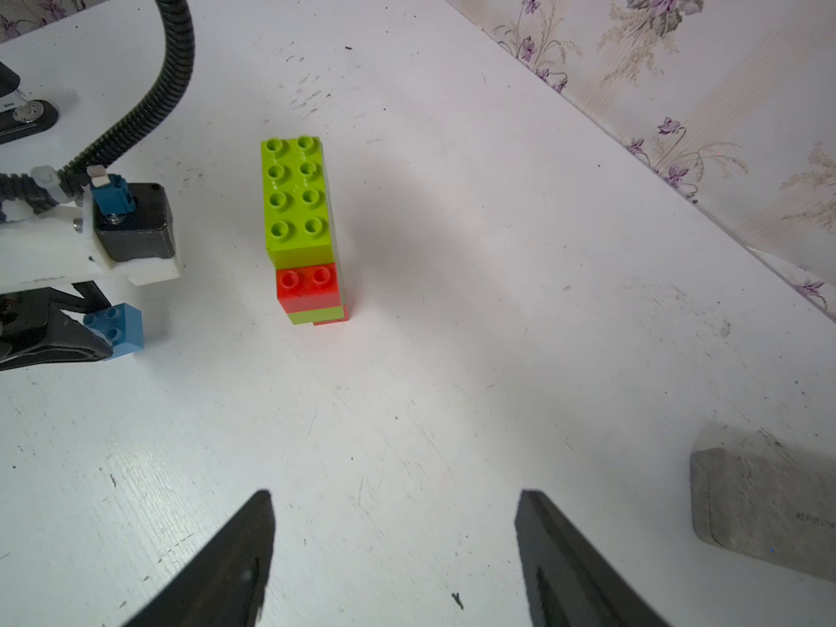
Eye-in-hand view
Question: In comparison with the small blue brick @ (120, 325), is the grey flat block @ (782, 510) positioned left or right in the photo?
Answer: right

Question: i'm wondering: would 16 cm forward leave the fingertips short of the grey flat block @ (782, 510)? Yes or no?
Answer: no

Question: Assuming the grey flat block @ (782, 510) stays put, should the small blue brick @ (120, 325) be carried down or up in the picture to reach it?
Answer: down

